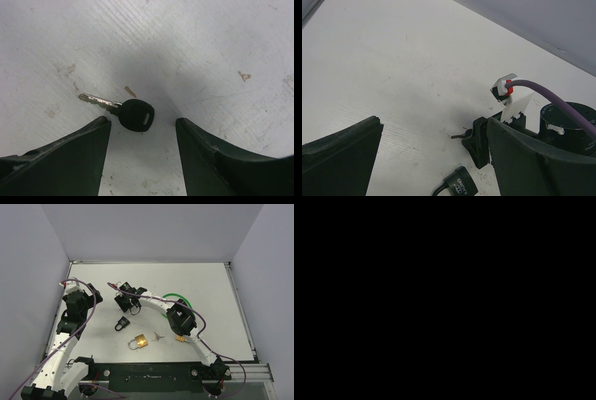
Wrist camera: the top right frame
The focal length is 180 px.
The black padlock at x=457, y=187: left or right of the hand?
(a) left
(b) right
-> (b)
